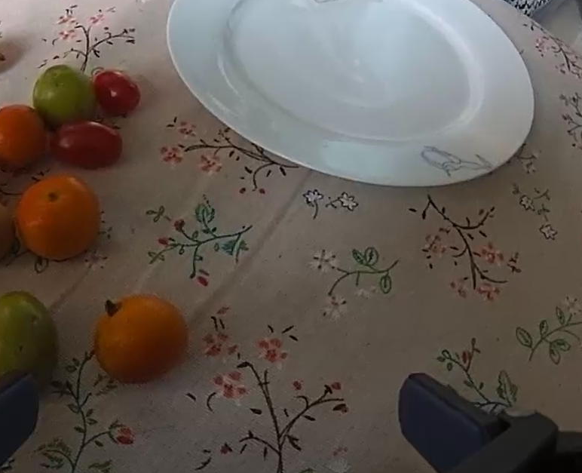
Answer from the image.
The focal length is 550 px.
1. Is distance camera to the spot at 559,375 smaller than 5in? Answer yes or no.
no
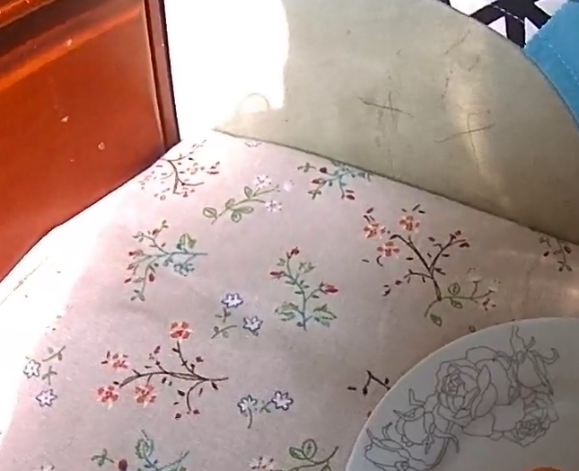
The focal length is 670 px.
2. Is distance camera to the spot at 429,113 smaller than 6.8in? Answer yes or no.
no
